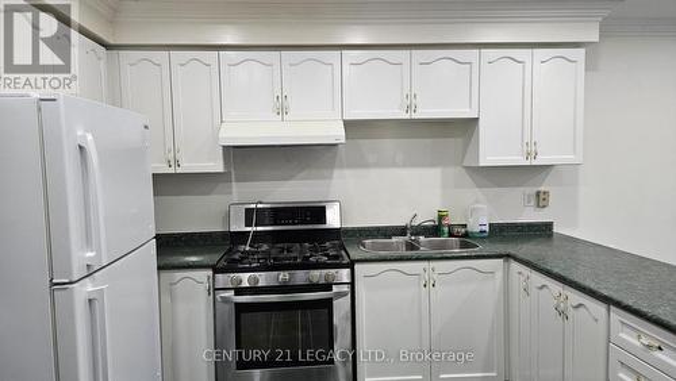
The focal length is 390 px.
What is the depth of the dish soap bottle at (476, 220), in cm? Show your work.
Opposite edges: (478, 203), (478, 237)
Actual size ≈ 23.9 cm
Size in pixels = 237 − 203 = 34 px
Distance from the camera = focal length × actual size / size in pixels = 390 × 23.9 / 34 = 274.1 cm
